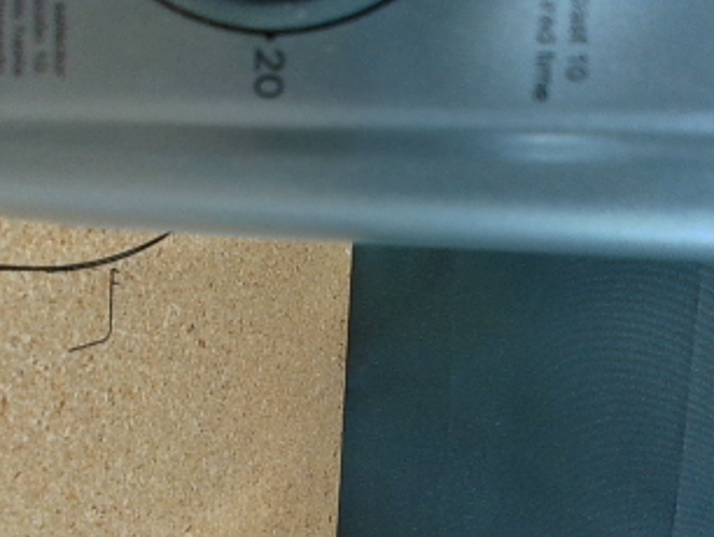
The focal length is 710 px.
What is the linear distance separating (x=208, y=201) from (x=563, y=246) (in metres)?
0.032

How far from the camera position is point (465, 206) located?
0.061m

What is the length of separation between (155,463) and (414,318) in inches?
8.24

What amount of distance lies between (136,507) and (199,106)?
215mm

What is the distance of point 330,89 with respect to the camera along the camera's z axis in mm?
62

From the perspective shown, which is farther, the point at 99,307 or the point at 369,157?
the point at 99,307

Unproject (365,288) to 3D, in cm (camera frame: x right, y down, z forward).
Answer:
(0.5, 1.2, 44.2)

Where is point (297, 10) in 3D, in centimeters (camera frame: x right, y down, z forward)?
(-0.5, -2.2, 6.2)

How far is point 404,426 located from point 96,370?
25.0 cm

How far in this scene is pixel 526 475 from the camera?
16.13 inches

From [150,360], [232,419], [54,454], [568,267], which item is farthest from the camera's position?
[568,267]

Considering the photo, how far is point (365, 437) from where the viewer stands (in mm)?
447

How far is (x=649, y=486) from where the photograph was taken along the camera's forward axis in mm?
385

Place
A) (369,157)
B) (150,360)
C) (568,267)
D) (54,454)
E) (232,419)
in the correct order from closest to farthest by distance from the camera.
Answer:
(369,157) → (54,454) → (150,360) → (232,419) → (568,267)

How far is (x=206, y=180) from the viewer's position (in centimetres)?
6.6

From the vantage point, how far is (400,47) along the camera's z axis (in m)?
0.061

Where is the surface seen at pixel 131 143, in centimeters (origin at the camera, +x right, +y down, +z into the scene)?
(-2.1, -1.2, 6.7)

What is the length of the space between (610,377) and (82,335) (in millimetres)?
283

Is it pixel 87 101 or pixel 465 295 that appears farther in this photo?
pixel 465 295

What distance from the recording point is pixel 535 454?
0.407 m

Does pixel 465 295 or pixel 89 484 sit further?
pixel 465 295

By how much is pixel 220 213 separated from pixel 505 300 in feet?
1.172

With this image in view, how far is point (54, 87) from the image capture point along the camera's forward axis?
69 mm
